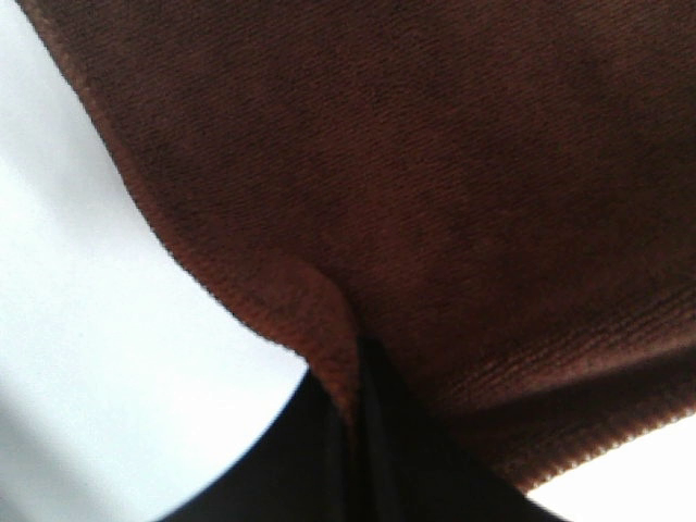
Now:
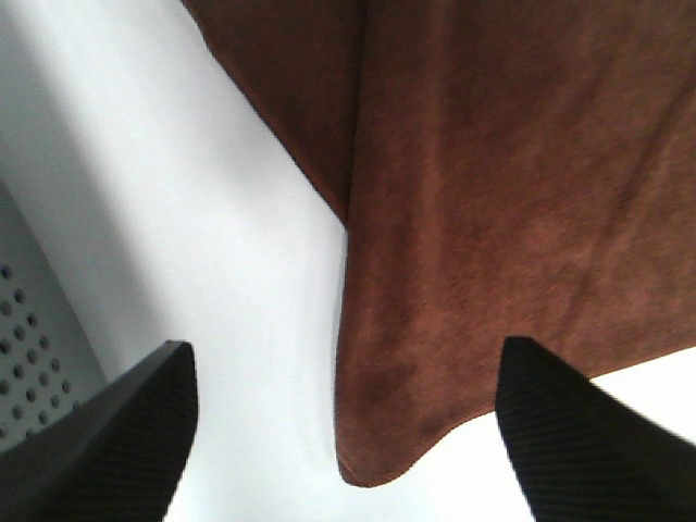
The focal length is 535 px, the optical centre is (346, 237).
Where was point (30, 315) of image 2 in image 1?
out of view
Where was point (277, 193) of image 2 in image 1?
[200, 330]
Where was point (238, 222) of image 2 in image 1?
[159, 371]
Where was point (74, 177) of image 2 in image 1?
out of view
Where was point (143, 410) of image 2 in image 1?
on the gripper
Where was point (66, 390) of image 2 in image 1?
out of view
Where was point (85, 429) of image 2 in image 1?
on the gripper
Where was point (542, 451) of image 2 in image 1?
on the gripper
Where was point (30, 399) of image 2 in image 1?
out of view
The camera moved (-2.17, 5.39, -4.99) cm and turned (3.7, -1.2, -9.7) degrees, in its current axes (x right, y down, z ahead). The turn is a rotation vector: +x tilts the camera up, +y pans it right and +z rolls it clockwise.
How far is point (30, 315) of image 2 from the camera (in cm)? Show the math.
Match in image 1: out of view, so can't triangulate
Depth by eye ≈ 21.2 cm
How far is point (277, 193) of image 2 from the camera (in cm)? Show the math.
Match in image 1: (200, 330)
Lens distortion: small
With the camera's turn undone = (200, 330) rotated by (-3.7, 1.2, 9.7) degrees = (194, 340)
Shift in y = 340 - 193 = 147 px
Pixels from centre = 340 - 237 = 103 px
Depth = (focal length × move down - pixels from centre × move ahead) / shift = (535 × 5.39 - 103 × (-4.99)) / 147 = (2883.65 - (-513.97)) / 147 = 3397.62 / 147 = 23.1 cm
